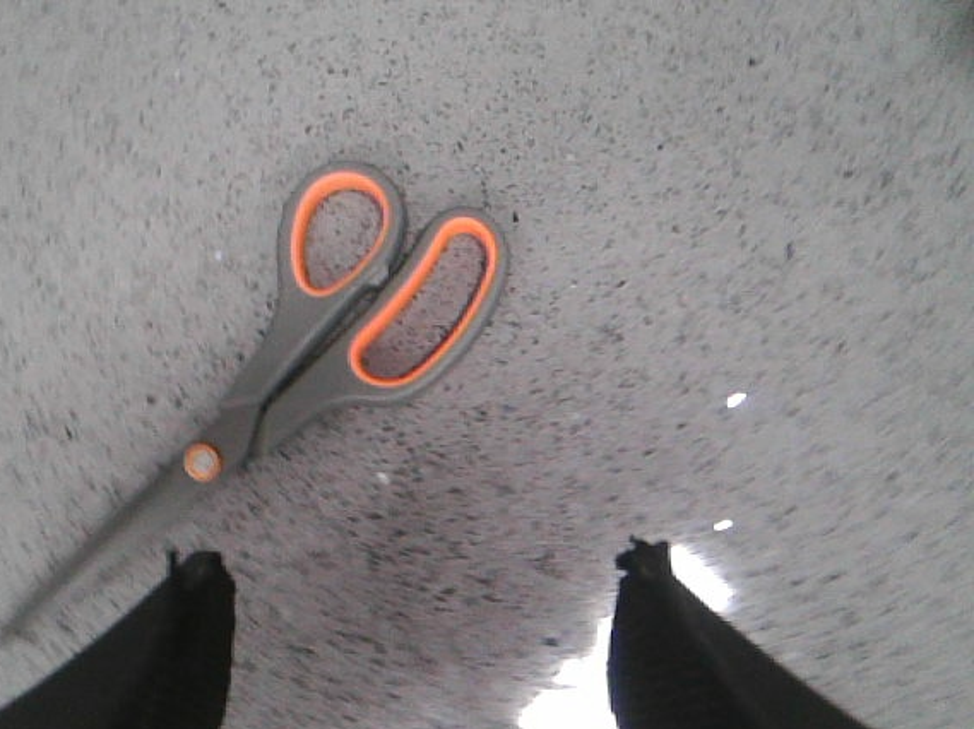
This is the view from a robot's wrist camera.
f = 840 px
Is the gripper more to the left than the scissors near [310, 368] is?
No

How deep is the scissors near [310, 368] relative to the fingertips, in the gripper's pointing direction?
About 153 millimetres, forward only.

